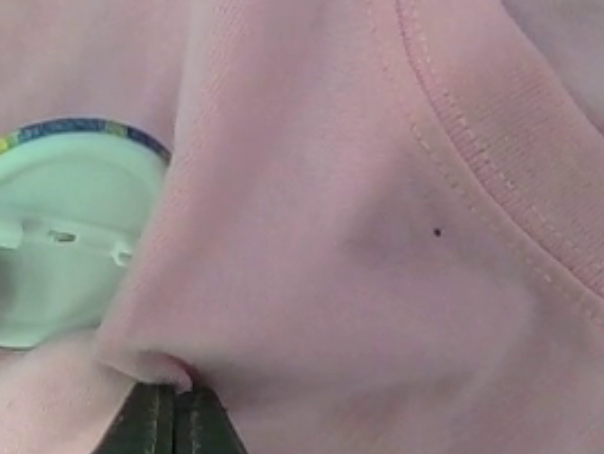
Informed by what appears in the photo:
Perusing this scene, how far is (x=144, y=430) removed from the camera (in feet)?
0.38

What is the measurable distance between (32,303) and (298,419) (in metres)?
0.05

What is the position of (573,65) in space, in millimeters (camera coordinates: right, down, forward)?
(44, -26, 151)

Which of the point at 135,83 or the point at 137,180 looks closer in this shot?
the point at 137,180

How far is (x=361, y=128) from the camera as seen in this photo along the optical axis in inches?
5.96

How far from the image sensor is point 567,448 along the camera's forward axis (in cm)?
15.1

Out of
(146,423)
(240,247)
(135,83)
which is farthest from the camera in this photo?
(135,83)

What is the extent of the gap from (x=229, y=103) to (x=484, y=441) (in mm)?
73

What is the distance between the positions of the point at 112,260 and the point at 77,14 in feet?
0.23

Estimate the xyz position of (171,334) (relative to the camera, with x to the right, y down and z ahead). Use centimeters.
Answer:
(-2.1, 1.7, 13.5)

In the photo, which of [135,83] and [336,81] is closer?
[336,81]

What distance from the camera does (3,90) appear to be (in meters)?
0.18

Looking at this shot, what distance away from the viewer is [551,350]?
0.15 meters

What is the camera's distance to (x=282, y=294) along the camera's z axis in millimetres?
144

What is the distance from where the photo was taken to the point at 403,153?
15.2cm

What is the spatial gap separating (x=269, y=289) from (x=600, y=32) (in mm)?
67

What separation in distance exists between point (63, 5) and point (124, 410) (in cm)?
9.3

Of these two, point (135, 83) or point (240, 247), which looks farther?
point (135, 83)

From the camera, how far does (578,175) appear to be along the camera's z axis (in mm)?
151

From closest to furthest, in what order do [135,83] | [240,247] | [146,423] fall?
[146,423], [240,247], [135,83]

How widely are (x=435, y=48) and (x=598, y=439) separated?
7.1 centimetres

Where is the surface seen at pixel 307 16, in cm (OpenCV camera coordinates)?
(0.0, -3.5, 15.1)

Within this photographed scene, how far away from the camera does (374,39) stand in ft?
0.51
